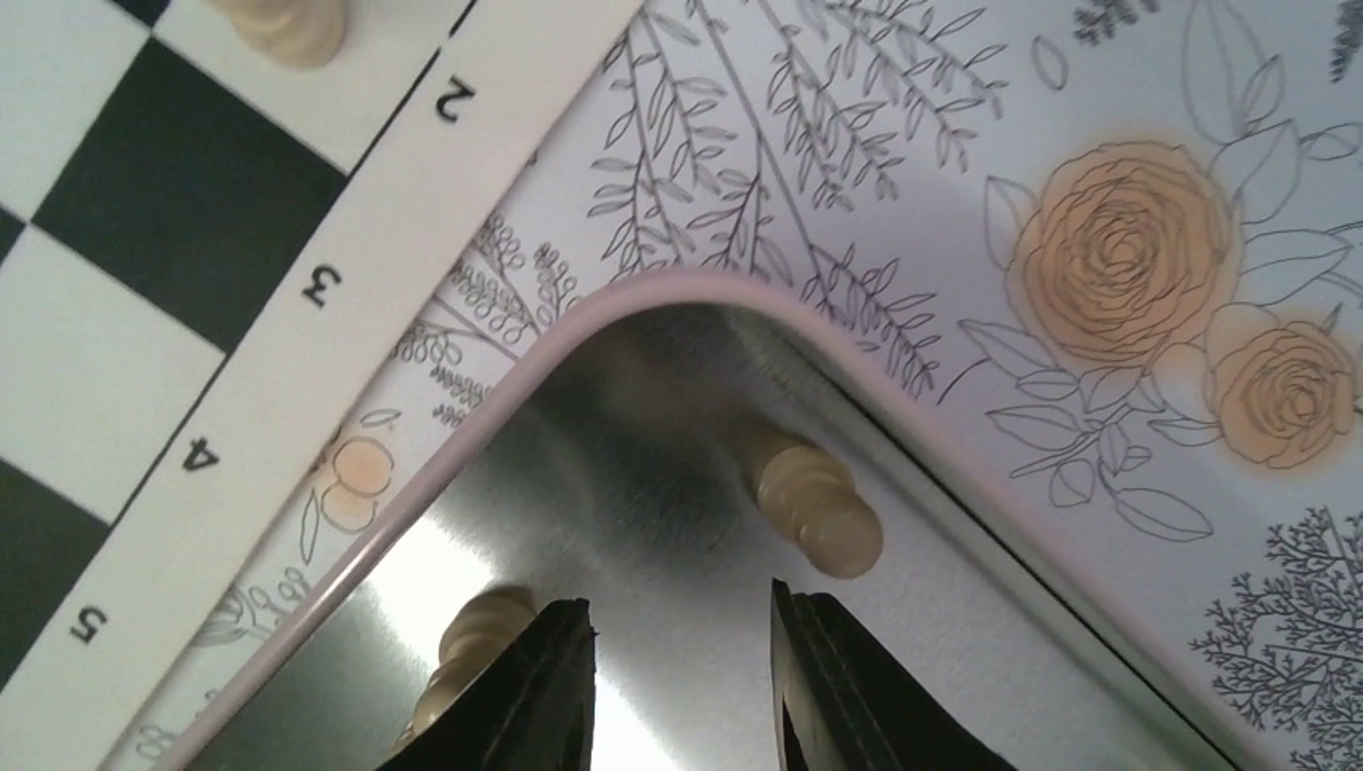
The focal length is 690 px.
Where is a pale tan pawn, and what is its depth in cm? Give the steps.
Pixel: (810, 505)
Opposite edges: (736, 424), (875, 563)
Size in the image = sqrt((875 - 736)**2 + (563 - 424)**2) = 197 px
Real size ~ 3.2 cm
Distance from the camera = focal length * real size / size in the image = 690 * 3.2 / 197 = 11.2 cm
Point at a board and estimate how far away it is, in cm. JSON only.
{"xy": [243, 209], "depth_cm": 11.2}
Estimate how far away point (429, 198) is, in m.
0.113
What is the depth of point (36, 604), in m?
0.120
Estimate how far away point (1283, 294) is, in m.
0.122
